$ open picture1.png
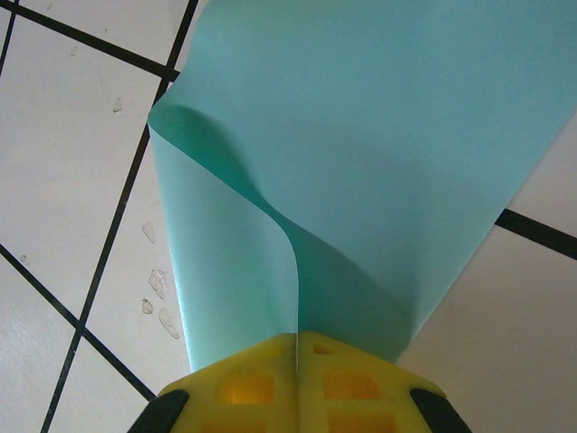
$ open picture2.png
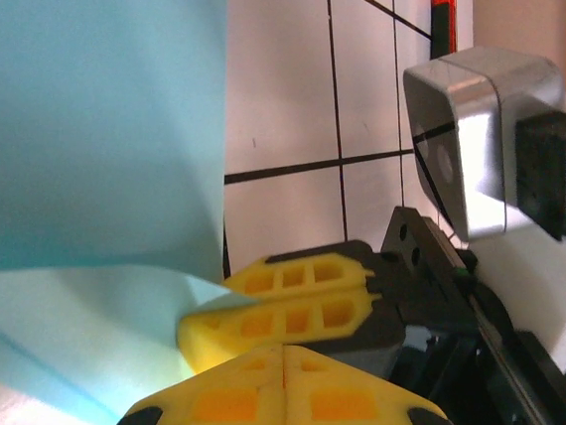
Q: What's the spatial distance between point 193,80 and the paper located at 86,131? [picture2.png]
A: 4.5 cm
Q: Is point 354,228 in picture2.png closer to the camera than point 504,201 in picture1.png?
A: no
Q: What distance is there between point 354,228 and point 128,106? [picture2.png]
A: 16.0 cm
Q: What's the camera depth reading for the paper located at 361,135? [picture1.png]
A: 8.8 cm
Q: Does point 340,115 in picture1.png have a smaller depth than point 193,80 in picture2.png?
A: yes
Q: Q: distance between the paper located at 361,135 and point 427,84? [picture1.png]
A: 1.9 cm
